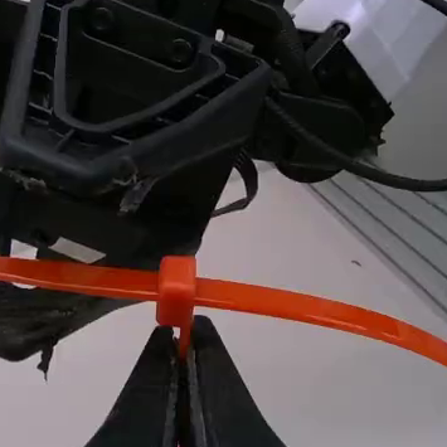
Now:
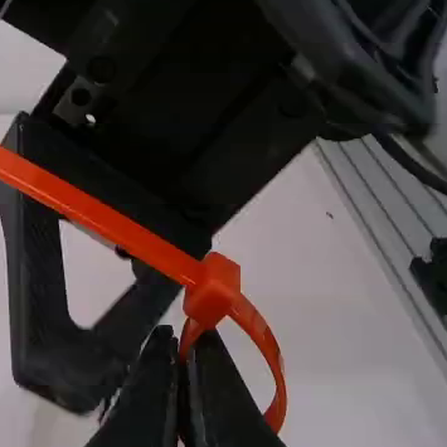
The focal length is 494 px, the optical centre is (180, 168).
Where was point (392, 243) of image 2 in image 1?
[426, 275]
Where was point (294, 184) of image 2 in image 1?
[313, 243]
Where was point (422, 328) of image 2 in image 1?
out of view
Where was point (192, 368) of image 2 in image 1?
on the gripper
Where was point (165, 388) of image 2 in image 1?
on the gripper
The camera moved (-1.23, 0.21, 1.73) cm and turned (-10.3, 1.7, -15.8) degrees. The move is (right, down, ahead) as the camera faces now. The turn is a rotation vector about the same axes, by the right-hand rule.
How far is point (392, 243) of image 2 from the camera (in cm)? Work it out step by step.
Same point in image 1: (426, 275)
Lens distortion: small
Without the rotation = (426, 275) rotated by (10.3, -1.7, 15.8) degrees = (376, 242)
Parallax in x = 376 - 392 = -16 px
Pixels from centre = 376 - 180 = 196 px
Depth = (focal length × move right - pixels from centre × move ahead) / parallax = (494 × (-1.23) - 196 × 1.73) / (-16) = (-607.62 - 339.08) / (-16) = -946.7 / (-16) = 59.2 cm
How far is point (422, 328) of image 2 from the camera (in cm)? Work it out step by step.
Same point in image 1: out of view, so can't triangulate
Depth by eye ≈ 51.7 cm
